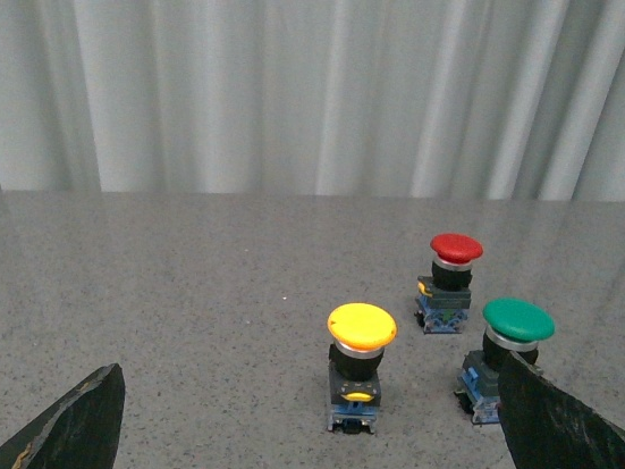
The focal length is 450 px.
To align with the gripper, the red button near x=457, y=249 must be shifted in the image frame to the left.
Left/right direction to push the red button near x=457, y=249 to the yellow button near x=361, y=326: left.
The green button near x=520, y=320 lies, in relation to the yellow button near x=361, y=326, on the right side of it in the image.
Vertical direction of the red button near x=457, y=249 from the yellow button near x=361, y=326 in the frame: up
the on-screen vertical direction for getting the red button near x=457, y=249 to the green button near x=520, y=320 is down
